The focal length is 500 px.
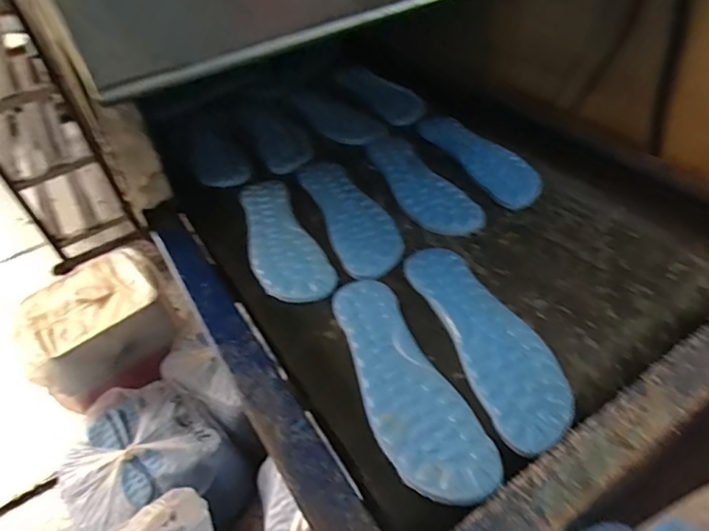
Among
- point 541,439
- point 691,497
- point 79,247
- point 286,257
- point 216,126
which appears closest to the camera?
point 541,439

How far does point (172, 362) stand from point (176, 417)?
0.149 metres

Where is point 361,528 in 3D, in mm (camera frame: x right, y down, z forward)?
(6, 193, 370)

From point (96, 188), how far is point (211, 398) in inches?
49.22

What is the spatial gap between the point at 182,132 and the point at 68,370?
1.946ft

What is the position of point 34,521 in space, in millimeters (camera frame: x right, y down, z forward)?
(-713, 571, 1159)

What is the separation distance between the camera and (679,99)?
600mm

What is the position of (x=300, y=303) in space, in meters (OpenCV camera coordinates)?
(-0.057, 0.041, 0.543)

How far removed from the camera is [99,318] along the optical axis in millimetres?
1082

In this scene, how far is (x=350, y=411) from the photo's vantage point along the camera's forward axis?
17.21 inches

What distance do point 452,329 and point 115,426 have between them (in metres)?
0.799

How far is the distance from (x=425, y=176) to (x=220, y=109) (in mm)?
419

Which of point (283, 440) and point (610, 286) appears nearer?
point (283, 440)

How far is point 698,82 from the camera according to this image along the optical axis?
57.5cm

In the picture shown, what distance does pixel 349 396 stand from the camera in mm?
450

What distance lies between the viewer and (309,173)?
28.04 inches

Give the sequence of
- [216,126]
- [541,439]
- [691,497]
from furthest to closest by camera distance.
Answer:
[216,126], [691,497], [541,439]

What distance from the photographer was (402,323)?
0.503 m

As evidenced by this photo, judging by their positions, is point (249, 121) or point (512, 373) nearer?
point (512, 373)

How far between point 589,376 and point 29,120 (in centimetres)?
244.1

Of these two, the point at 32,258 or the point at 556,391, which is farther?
the point at 32,258

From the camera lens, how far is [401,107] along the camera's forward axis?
0.831m

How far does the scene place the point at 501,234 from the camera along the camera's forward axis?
58.4 centimetres
